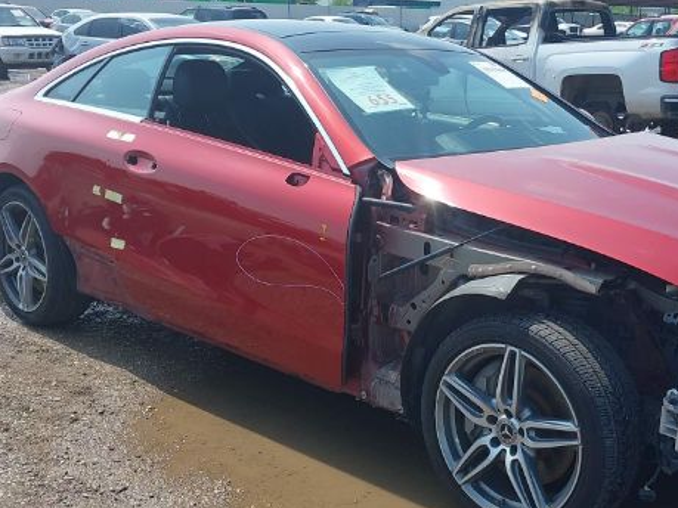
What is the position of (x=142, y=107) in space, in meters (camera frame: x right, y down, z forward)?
(-0.93, -0.70, 4.97)

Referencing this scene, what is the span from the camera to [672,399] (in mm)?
3095

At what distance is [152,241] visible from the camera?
465 cm

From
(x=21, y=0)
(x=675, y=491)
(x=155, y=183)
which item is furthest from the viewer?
(x=21, y=0)

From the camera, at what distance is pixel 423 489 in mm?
3903

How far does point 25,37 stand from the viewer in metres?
24.6

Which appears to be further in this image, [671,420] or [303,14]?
[303,14]

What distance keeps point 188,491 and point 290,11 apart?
47038 millimetres

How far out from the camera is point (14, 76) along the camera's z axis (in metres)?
25.2

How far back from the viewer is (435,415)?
3.62m

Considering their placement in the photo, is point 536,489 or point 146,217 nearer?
point 536,489

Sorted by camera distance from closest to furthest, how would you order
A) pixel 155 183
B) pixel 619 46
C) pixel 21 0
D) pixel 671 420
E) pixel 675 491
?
pixel 671 420 → pixel 675 491 → pixel 155 183 → pixel 619 46 → pixel 21 0

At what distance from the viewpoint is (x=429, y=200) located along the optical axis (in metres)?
3.71

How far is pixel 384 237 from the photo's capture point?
3827 mm

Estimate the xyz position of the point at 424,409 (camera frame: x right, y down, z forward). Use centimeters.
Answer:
(31, 57, 365)

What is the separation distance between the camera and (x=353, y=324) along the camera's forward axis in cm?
387

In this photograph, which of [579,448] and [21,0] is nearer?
[579,448]

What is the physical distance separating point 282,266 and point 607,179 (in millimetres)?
1302

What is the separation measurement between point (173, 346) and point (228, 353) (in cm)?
34

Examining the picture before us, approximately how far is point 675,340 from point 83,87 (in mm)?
3472

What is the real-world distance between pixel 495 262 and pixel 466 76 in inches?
63.9

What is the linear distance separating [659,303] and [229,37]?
247 centimetres

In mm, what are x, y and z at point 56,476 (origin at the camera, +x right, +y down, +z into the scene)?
(-1105, 876, 4074)
